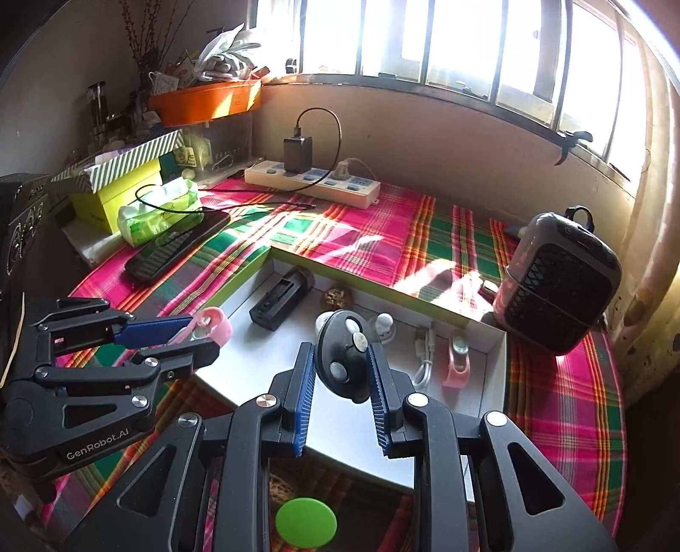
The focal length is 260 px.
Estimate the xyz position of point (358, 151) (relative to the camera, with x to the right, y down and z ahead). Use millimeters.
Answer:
(45, -286, 509)

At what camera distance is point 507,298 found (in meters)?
0.216

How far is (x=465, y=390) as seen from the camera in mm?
188

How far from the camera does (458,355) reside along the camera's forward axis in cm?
19.1

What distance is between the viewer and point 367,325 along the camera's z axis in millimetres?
134

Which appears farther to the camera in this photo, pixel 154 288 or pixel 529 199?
pixel 529 199

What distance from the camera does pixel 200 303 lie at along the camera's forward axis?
0.240m

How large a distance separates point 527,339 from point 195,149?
25.83 inches

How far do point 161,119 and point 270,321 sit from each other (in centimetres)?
56.3

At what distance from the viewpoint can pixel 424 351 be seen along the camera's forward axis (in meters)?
0.209

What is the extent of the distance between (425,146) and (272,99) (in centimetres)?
37.4

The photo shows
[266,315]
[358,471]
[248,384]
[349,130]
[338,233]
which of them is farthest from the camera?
[349,130]

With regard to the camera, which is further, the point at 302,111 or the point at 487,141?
the point at 302,111

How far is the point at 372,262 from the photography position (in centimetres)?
30.4

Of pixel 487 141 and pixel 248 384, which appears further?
pixel 487 141

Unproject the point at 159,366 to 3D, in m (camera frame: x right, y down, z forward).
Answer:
(-0.087, 0.040, 0.102)

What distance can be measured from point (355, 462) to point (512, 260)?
0.224 metres

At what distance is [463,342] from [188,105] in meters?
0.586

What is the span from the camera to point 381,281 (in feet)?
0.923

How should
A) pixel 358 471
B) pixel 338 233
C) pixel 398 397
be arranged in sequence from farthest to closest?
pixel 338 233 > pixel 358 471 > pixel 398 397

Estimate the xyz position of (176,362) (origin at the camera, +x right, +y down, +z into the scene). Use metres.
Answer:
(-0.085, 0.040, 0.114)

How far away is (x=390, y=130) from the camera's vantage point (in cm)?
45.6

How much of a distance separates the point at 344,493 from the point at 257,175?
0.492 metres
